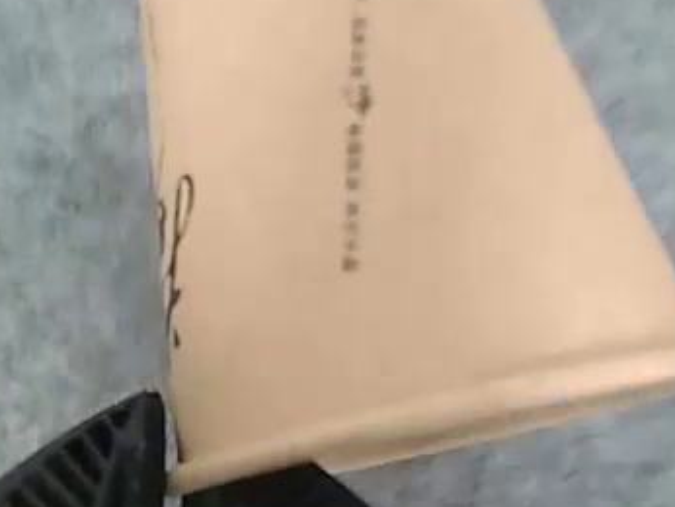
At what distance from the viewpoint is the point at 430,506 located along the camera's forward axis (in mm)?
190

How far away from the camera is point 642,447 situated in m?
0.201

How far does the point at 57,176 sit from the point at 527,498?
0.397 feet

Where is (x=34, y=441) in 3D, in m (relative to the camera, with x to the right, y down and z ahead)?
(-0.062, 0.039, 0.176)

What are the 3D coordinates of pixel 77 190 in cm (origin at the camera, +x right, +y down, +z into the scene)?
(-5.5, -1.4, 18.4)

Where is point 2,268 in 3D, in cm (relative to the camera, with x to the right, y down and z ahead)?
(-7.0, 0.3, 17.9)

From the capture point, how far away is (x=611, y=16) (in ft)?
0.699

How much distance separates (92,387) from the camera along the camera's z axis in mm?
180

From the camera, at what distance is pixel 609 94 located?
21.1 centimetres

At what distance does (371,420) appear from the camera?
0.099m

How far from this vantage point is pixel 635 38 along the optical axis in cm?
21.4

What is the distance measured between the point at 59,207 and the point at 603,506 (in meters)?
0.132

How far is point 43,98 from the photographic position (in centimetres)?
18.5

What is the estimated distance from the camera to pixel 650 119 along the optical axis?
212 millimetres

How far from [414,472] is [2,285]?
0.312ft

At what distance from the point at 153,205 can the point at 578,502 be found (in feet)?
0.362
